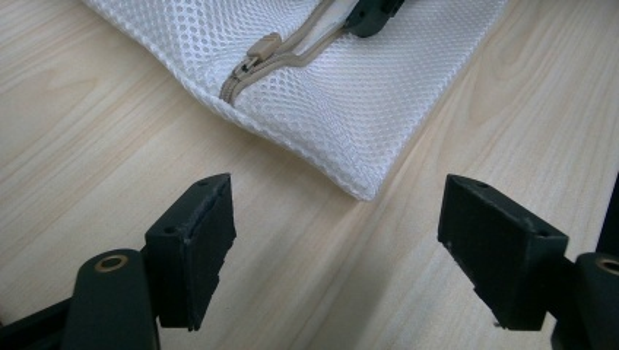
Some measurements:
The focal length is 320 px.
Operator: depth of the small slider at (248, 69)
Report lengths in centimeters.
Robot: 13.3 cm
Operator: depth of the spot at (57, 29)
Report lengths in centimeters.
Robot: 17.3 cm
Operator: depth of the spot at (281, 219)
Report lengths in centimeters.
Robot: 13.4 cm
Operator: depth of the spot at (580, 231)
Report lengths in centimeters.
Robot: 13.9 cm
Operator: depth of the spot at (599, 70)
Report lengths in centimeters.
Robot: 18.2 cm
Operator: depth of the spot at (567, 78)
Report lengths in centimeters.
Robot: 17.8 cm
